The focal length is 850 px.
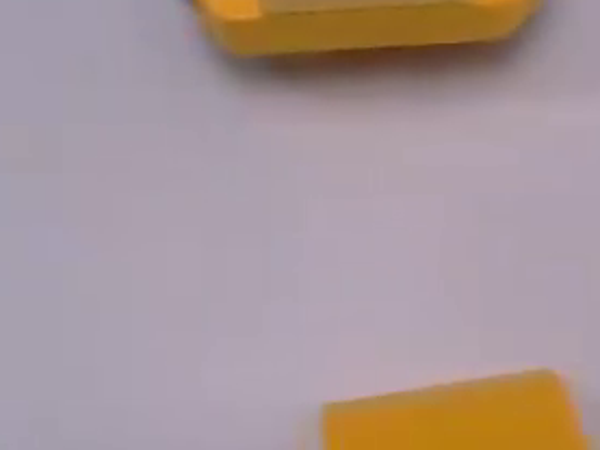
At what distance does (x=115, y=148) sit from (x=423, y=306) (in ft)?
0.19

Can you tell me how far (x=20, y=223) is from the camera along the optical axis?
143mm

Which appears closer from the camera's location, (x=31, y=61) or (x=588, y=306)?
(x=588, y=306)

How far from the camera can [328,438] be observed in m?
0.10

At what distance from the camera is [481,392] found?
105mm

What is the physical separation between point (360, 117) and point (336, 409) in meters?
0.05

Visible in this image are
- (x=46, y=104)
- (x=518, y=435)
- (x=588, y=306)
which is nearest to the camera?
(x=518, y=435)

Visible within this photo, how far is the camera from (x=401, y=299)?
129 millimetres

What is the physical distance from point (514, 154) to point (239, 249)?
0.155ft

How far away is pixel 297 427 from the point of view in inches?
4.86

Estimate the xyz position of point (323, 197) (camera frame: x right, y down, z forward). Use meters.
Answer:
(0.004, -0.004, 0.138)

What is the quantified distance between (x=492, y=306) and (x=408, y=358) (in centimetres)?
1.5

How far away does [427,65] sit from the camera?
14.7cm

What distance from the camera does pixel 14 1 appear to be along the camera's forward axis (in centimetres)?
16.4

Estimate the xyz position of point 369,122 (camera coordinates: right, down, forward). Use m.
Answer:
(0.012, -0.017, 0.143)

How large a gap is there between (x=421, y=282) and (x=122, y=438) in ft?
0.16

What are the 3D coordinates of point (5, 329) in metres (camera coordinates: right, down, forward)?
(-0.045, 0.016, 0.135)

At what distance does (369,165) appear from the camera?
14.0 centimetres

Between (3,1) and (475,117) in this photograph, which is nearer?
(475,117)

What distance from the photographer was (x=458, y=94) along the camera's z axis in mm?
144

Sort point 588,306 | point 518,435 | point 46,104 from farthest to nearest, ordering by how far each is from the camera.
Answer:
point 46,104 → point 588,306 → point 518,435

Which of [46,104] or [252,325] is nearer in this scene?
[252,325]

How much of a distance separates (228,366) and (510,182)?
2.08 inches
